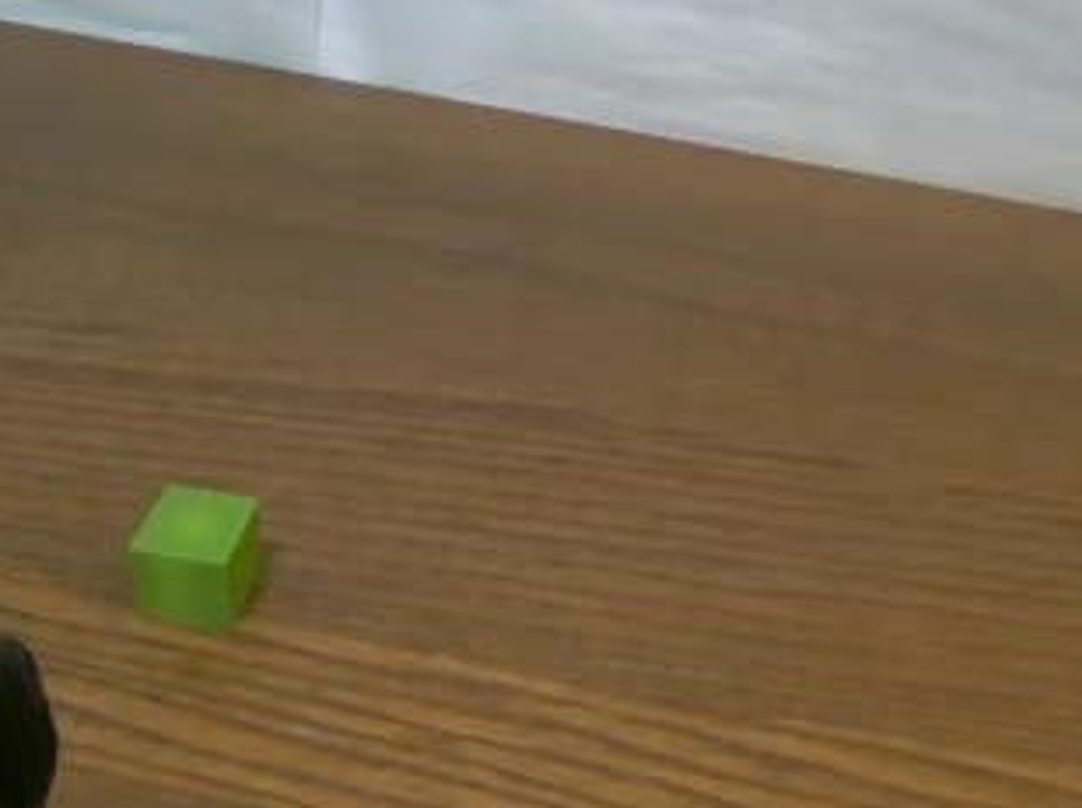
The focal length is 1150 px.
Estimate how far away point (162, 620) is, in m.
0.311
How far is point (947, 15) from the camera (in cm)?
58.7
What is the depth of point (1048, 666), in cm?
34.4
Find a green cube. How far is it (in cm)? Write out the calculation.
Position in the image: (194, 554)
Endpoints: (194, 491), (194, 627)
Apparent span = 627 - 491 = 136 px
Actual span ≈ 3.7 cm
Distance from the camera = focal length * actual span / apparent span = 1150 * 3.7 / 136 = 31.3 cm
